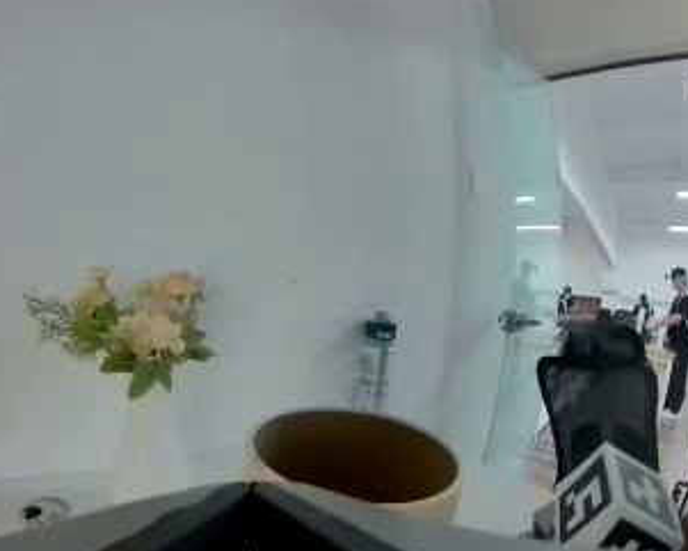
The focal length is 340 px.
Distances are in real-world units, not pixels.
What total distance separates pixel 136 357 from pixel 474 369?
1.186m

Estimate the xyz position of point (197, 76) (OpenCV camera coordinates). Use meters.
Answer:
(-0.221, -0.337, 0.500)

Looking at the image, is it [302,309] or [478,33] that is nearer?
[302,309]

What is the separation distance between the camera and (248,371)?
1.886ft

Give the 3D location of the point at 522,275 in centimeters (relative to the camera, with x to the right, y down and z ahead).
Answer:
(73.8, -1.0, 143.4)

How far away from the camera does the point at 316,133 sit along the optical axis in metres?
0.681

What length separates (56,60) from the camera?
34.1 centimetres

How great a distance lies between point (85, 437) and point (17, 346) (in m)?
0.172

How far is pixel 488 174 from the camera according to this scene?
49.46 inches

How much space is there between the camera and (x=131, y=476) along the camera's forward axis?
0.965 feet

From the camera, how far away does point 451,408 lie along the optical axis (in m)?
1.132

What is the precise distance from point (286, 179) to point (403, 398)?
646 mm

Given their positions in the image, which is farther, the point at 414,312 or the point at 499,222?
the point at 499,222

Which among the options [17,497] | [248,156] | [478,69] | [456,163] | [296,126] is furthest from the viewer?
[478,69]

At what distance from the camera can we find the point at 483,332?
126.5 centimetres

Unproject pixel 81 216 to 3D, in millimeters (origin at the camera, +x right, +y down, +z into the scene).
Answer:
(-349, -92, 379)

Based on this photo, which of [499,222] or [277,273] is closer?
[277,273]

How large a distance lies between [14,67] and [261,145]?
41.0cm

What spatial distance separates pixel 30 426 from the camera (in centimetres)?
31.6

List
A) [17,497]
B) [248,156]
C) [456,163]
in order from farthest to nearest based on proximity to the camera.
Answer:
[456,163] > [248,156] > [17,497]

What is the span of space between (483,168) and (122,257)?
1191 millimetres

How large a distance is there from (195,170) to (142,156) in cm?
8.6

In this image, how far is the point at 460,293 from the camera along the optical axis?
1116 mm
